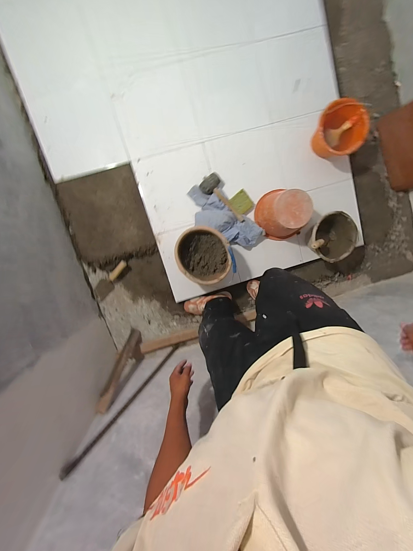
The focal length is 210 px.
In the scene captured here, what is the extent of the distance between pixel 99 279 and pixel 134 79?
3.536 feet

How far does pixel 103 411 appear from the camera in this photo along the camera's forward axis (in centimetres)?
91.7

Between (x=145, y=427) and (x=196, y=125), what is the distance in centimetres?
144.2

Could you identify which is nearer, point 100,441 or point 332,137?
point 100,441

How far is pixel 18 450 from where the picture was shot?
594 millimetres

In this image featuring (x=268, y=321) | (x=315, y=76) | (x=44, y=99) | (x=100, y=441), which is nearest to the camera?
(x=268, y=321)

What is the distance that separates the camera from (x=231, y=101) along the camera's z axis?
3.844ft

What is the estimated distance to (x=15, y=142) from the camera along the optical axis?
92.5cm

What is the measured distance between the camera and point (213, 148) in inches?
45.47

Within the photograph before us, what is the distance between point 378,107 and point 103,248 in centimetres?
183.4

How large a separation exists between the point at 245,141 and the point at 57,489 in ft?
5.432

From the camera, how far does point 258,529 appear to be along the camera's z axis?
135mm

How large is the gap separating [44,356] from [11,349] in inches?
4.82

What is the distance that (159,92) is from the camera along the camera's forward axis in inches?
43.29

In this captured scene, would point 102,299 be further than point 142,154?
Yes

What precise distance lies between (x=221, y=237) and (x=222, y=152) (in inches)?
20.82

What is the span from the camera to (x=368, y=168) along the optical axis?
135.1 cm

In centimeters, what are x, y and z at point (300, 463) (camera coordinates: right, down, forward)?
(7.9, 15.7, 17.6)

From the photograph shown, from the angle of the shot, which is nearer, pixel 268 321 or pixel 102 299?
pixel 268 321

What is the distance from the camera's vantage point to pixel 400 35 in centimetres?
123.1

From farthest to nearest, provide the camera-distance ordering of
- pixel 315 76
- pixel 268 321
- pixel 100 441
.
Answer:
pixel 315 76, pixel 100 441, pixel 268 321

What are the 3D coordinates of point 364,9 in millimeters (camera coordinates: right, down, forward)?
(868, -1463, 1151)

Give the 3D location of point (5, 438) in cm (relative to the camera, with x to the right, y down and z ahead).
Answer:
(-54.9, 44.4, 56.9)
